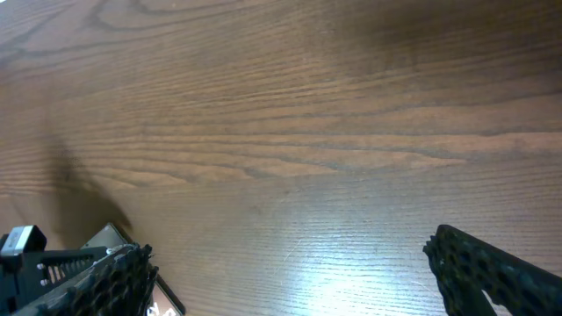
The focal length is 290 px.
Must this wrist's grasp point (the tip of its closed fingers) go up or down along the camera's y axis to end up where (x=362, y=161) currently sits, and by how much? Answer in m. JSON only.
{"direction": "up", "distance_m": 0.030}

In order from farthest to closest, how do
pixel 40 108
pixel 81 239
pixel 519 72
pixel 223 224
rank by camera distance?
pixel 40 108 > pixel 81 239 > pixel 223 224 > pixel 519 72

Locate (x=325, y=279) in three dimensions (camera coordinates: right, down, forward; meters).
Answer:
(0.046, 0.120, 0.278)

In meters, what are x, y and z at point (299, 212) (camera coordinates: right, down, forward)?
(0.021, 0.057, 0.290)

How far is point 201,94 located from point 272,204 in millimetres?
156

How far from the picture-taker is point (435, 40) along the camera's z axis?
0.248 metres

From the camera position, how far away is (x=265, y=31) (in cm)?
30.9

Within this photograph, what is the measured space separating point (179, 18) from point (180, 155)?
0.562 ft

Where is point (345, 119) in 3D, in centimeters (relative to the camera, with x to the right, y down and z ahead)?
(6.5, -3.6, 27.5)

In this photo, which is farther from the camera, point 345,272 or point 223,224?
point 223,224

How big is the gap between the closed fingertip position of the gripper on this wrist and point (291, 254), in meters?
0.208

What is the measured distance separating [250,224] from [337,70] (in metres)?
0.183

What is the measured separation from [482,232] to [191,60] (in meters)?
0.345

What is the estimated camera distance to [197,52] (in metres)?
0.342

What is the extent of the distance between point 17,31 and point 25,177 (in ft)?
0.825

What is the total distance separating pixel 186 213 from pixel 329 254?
175 mm

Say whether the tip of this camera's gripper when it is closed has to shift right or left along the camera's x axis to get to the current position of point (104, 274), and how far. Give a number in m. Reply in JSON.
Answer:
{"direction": "left", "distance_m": 0.046}

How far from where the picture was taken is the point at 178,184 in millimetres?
347

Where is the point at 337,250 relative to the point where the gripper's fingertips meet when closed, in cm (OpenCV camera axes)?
(5.7, 5.6, 18.0)

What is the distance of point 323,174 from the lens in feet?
0.924

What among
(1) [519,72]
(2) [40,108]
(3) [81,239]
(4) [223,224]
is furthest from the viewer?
(2) [40,108]

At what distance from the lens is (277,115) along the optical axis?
301 millimetres

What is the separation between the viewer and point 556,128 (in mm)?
216

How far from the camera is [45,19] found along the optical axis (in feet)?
1.491

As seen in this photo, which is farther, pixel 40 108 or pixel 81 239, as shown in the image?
pixel 40 108

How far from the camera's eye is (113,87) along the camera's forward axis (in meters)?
0.393
